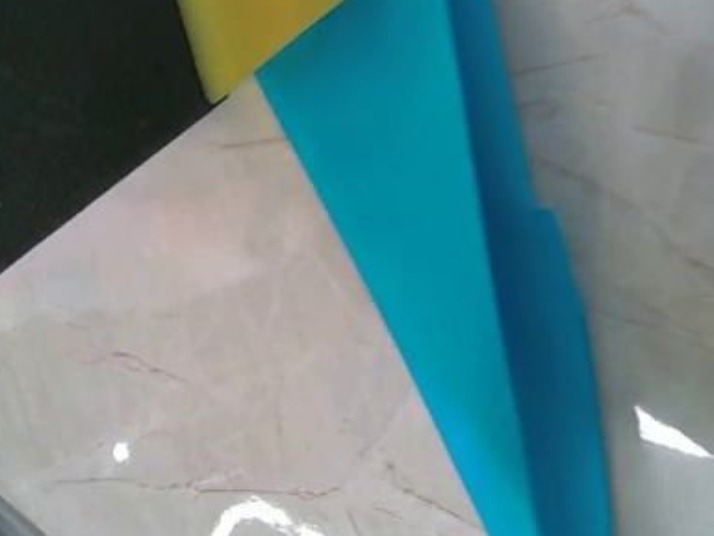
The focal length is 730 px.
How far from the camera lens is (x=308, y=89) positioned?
13.8 cm

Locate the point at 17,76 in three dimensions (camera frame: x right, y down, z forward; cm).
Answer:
(-3.6, -2.0, 7.5)

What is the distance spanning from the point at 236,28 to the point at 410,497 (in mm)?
99

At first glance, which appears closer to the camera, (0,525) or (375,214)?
(375,214)

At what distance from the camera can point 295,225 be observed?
0.495 ft

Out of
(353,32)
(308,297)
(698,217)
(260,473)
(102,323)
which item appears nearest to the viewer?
(698,217)

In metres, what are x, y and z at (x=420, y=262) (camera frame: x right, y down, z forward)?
(0.011, -0.001, 0.131)

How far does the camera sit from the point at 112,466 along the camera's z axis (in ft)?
0.72

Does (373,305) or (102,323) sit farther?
(102,323)

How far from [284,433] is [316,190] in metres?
0.06

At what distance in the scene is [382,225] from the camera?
0.14 metres

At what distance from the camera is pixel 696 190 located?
10.3 centimetres

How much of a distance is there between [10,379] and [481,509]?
0.632ft

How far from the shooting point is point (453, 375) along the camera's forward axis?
5.18 inches

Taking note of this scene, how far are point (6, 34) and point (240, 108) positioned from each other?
8.1 centimetres

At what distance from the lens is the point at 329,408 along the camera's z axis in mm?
155

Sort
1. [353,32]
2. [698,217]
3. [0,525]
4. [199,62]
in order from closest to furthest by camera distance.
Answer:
[199,62] < [698,217] < [353,32] < [0,525]

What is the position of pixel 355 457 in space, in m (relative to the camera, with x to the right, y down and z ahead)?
(0.000, 0.040, 0.153)

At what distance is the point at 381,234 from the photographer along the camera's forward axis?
0.14m

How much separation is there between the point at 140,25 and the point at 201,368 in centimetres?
11.5

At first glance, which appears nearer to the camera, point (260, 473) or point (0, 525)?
point (260, 473)

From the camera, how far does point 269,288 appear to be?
159 millimetres

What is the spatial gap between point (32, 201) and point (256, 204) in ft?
0.26
